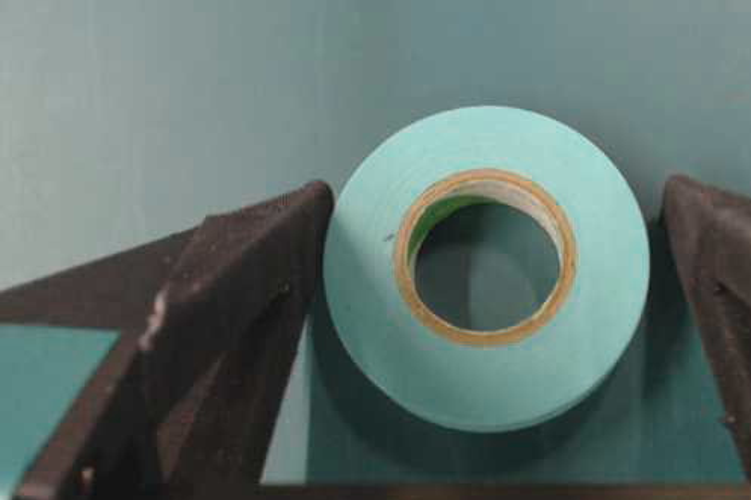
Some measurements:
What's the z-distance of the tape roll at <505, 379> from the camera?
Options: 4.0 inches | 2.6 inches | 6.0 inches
6.0 inches
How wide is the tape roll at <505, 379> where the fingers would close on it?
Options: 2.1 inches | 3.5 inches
2.1 inches
